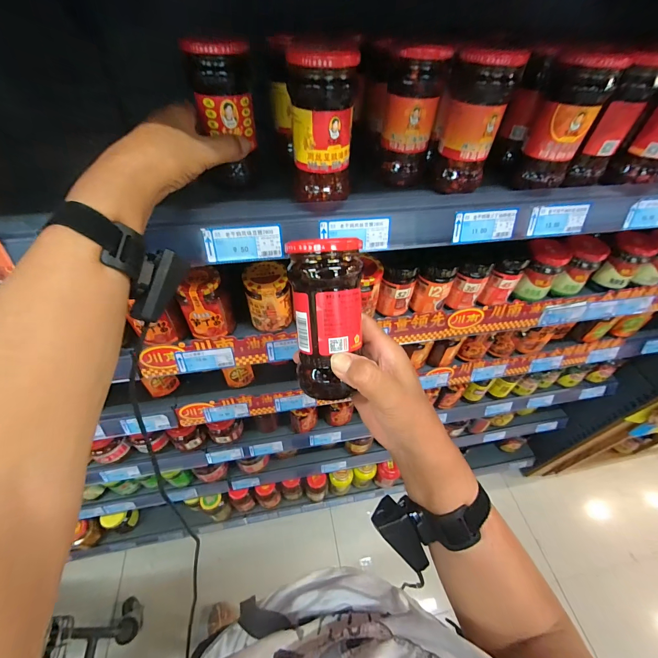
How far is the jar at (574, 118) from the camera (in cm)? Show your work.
Endpoints: (599, 51), (521, 189)
Actual size ≈ 18.3 cm
Size in pixels = √((599 - 521)² + (189 - 51)²) = 159 px
Focal length ≈ 310 px
Distance from the camera = focal length · actual size / size in pixels = 310 · 18.3 / 159 = 35.7 cm
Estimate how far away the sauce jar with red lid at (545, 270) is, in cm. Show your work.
Endpoints: (553, 239), (534, 302)
Actual size ≈ 11.2 cm
Size in pixels = √((553 - 534)² + (302 - 239)²) = 66 px
Distance from the camera = focal length · actual size / size in pixels = 310 · 11.2 / 66 = 52.6 cm
